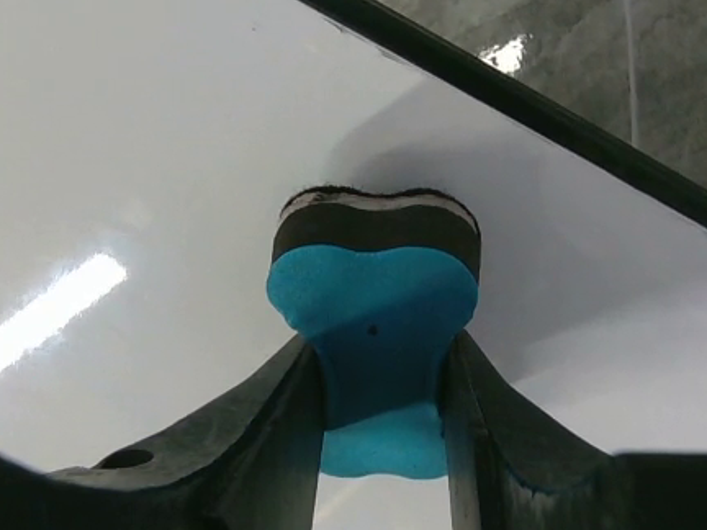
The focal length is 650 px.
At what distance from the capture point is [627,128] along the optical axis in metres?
0.185

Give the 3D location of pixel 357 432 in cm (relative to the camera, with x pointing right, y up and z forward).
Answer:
(0.1, -3.6, 13.8)

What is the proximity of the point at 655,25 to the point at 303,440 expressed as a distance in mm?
144

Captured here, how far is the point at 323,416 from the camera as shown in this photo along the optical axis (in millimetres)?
123

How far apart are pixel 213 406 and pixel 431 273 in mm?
39

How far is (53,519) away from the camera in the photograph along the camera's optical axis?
41 millimetres

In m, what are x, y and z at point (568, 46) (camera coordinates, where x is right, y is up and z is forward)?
(0.065, 0.066, 0.187)

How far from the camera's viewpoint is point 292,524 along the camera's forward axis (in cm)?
9.5

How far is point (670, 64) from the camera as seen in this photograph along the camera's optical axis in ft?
0.553

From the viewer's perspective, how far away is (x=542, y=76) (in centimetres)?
19.7

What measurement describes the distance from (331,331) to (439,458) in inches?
1.82

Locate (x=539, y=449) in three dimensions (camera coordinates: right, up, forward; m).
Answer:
(0.022, -0.022, 0.076)

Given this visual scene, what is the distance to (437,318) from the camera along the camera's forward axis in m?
0.110

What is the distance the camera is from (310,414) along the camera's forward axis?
108 millimetres

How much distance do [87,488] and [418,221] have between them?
71mm

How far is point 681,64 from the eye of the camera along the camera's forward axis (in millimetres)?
167

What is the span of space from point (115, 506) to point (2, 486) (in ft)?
0.039
